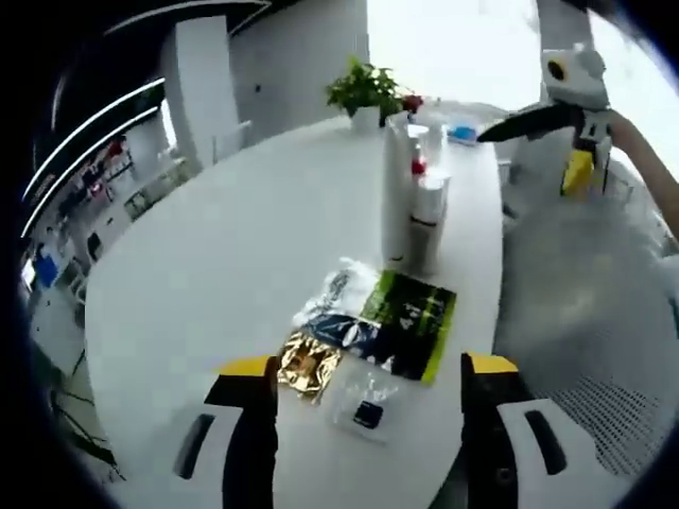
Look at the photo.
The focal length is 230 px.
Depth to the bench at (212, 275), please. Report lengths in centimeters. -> 30.5
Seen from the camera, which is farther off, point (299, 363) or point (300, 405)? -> point (299, 363)
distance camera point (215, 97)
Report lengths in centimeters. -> 160.0
